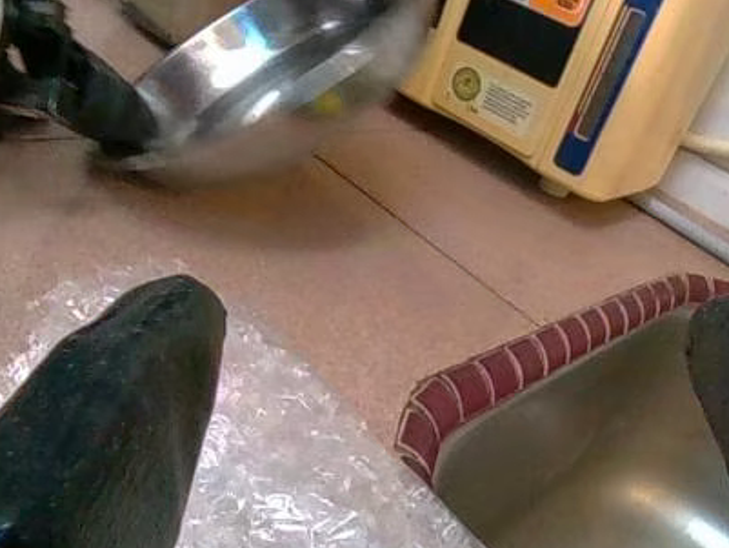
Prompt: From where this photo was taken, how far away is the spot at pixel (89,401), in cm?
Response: 6.7 cm.

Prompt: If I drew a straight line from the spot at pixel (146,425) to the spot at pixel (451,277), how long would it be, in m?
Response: 0.255 m.

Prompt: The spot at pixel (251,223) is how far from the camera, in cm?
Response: 30.9 cm.

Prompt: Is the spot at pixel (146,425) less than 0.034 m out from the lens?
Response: No.

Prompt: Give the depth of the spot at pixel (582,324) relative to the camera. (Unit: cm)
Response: 32.1 cm.

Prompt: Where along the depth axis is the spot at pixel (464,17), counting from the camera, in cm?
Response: 41.1 cm.

